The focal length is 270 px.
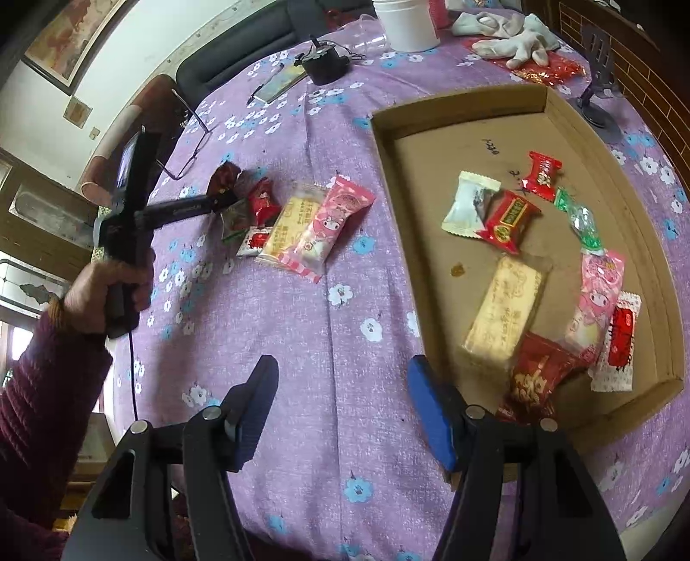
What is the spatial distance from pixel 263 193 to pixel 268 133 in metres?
0.139

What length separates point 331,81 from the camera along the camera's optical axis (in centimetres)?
32.1

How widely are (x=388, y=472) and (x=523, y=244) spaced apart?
7.68 inches

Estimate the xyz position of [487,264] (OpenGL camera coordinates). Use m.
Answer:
(0.106, 0.018, -0.173)

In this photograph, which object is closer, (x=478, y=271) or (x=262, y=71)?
(x=478, y=271)

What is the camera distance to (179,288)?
0.313 meters

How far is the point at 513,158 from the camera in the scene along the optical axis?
0.182 metres

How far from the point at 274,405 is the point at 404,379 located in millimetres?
114

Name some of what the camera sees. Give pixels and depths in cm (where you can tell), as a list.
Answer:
- cardboard tray [467, 147]: 20.3 cm
- biscuit bar [505, 315]: 15.0 cm
- pink packet [597, 294]

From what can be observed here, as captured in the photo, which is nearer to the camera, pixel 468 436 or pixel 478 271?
pixel 468 436

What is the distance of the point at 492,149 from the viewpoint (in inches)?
7.58

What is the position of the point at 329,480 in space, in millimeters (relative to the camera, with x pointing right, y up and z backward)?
(-11, -150, -170)

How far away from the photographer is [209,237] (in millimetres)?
313

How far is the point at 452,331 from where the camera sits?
0.173 metres

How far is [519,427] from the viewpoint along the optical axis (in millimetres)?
66

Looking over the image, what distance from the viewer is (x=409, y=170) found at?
221 millimetres

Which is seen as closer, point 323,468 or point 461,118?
point 323,468

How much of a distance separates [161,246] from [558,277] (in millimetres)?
517
